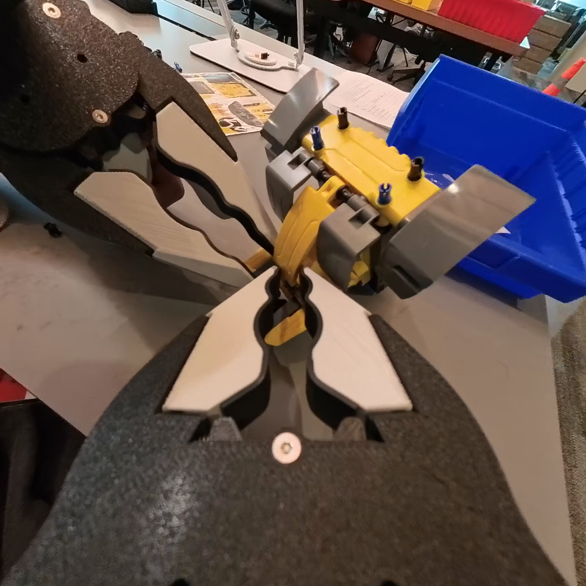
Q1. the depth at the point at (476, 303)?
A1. Depth: 23.6 cm.

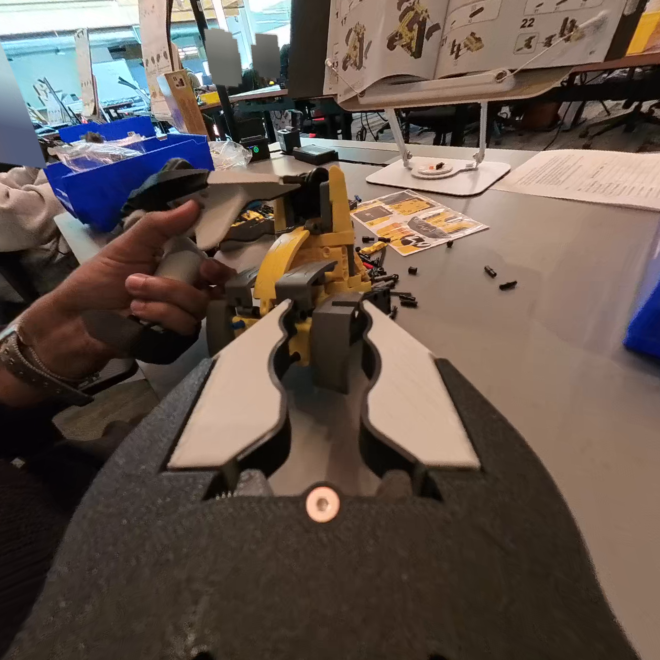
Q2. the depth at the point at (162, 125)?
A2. Depth: 302.1 cm.

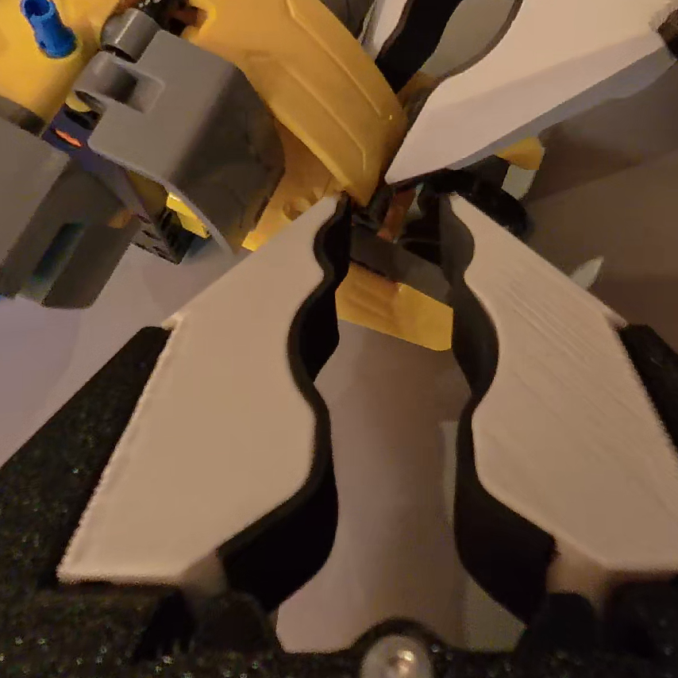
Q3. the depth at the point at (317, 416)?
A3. Depth: 8.3 cm.

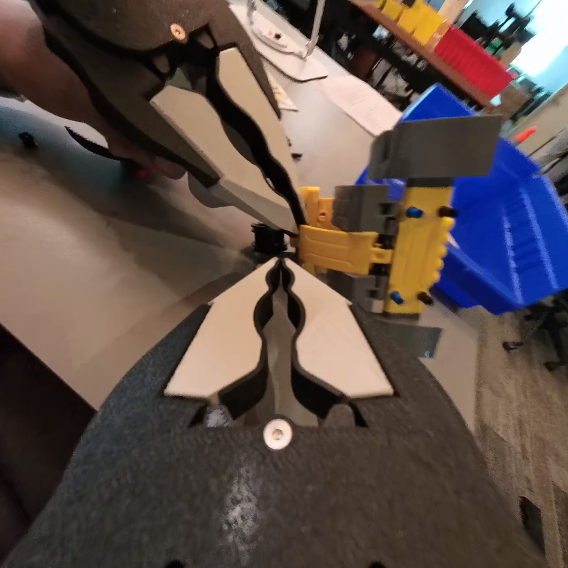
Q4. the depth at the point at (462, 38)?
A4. Depth: 115.5 cm.

